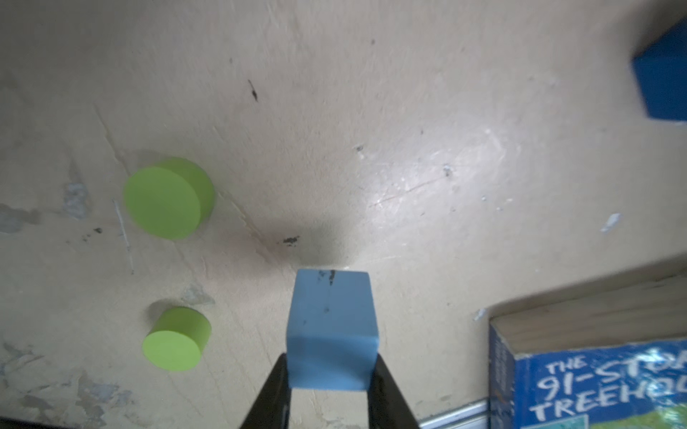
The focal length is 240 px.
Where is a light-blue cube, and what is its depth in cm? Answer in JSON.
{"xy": [332, 333], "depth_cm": 7.7}
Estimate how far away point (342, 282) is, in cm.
9.5
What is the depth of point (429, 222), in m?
0.122
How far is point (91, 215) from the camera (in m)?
0.115
